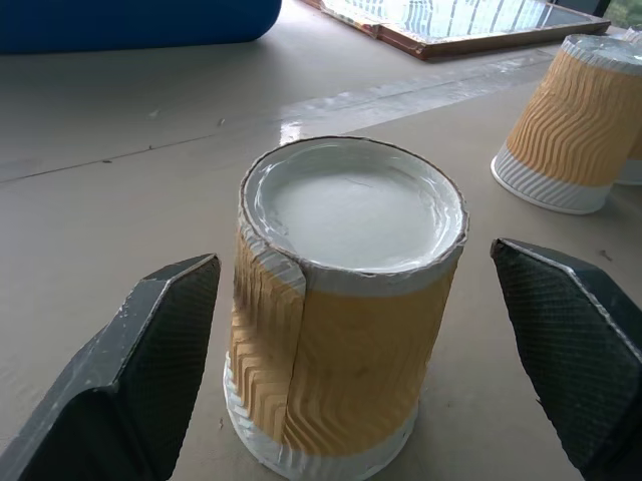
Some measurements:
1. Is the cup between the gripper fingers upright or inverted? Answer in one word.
Inverted
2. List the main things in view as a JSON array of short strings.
["paper cups", "black gripper fingers", "blue object", "brown-framed tray-like object", "grey surface"]
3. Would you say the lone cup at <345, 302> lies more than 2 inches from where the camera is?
yep
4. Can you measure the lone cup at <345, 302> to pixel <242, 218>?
1.2 inches
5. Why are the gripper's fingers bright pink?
The gripper's fingers are black, not bright pink.
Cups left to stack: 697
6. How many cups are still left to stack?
697 cups
